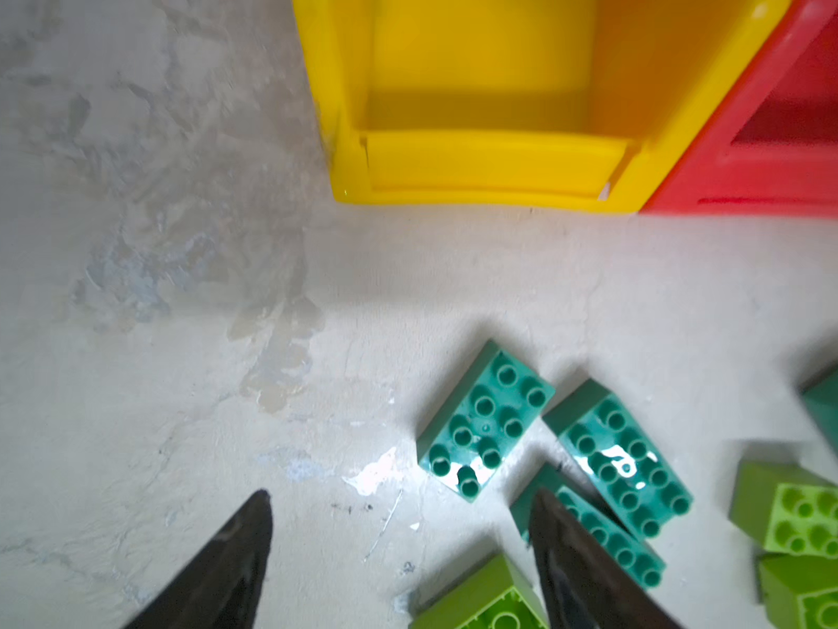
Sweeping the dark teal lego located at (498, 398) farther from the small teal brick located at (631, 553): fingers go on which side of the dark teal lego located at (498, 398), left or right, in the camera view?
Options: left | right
right
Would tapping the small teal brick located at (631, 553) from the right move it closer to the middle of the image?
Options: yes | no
yes
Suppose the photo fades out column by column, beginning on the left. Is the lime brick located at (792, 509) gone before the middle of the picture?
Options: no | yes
no
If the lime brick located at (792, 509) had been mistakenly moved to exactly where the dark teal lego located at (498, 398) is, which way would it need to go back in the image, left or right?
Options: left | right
right
